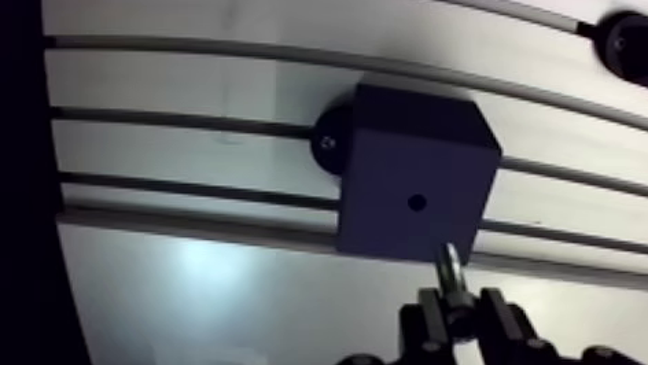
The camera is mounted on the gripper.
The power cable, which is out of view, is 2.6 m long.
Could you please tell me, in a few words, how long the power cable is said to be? 2.6 m
Quick one: is the dark-blue block located at x=412, y=161 under 3.7 centimetres wide? Write 1 for yes and 0 for no. 0
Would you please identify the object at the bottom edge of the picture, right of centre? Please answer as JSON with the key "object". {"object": "robot gripper"}
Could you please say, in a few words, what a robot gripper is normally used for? Grasping and holding objects
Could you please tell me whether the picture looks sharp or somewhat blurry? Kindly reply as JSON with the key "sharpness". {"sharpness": "somewhat blurry"}
